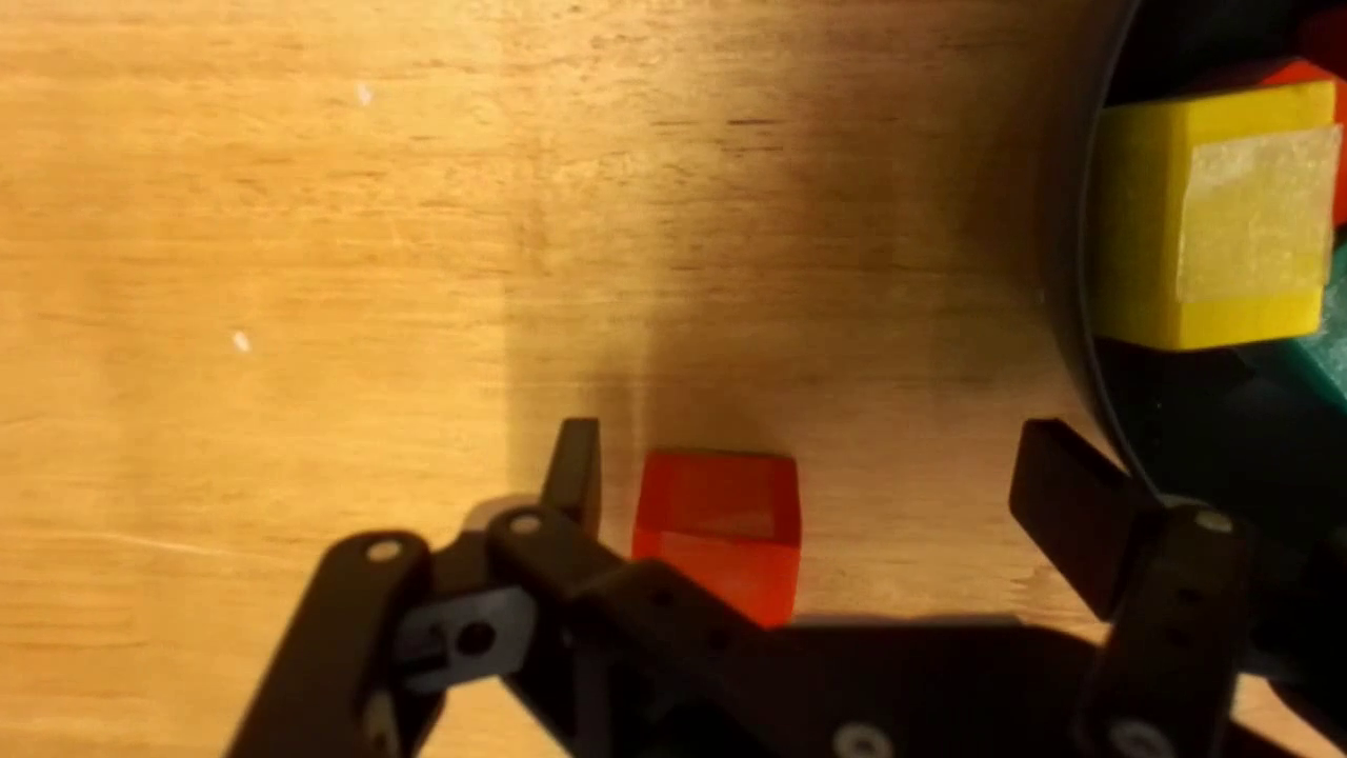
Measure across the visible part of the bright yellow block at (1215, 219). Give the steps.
Actual span ~ 4.0 cm
Opposite edges: (1213, 94), (1218, 345)
Apparent span = sqrt((1218 - 1213)**2 + (345 - 94)**2) = 251 px
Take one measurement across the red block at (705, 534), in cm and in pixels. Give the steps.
Actual span ~ 3.9 cm
Opposite edges: (635, 528), (800, 543)
Apparent span = sqrt((800 - 635)**2 + (543 - 528)**2) = 166 px
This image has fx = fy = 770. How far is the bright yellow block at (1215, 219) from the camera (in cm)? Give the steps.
Distance from the camera = focal length * actual span / apparent span = 770 * 4.0 / 251 = 12.3 cm
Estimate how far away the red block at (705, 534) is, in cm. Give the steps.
Distance from the camera = focal length * actual span / apparent span = 770 * 3.9 / 166 = 18.1 cm
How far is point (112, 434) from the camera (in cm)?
21.5
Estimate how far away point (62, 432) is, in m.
0.216
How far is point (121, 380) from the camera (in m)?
0.210
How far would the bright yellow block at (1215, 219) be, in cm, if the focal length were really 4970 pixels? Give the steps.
Distance from the camera = focal length * actual span / apparent span = 4970 * 4.0 / 251 = 79.2 cm
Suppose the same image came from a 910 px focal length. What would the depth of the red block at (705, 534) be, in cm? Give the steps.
Distance from the camera = focal length * actual span / apparent span = 910 * 3.9 / 166 = 21.4 cm
